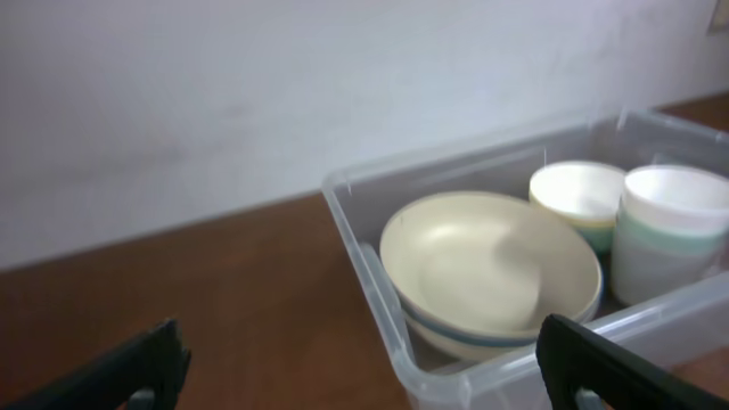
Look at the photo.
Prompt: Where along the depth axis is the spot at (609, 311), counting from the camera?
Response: Its depth is about 36.8 centimetres.

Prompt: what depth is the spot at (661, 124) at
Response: Estimated at 41.7 centimetres.

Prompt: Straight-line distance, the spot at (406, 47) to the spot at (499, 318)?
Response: 43.2 centimetres

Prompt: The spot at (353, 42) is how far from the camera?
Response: Its depth is about 56.1 centimetres.

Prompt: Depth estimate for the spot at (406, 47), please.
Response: Estimated at 58.4 centimetres.

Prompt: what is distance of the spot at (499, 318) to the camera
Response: Approximately 34.9 centimetres.

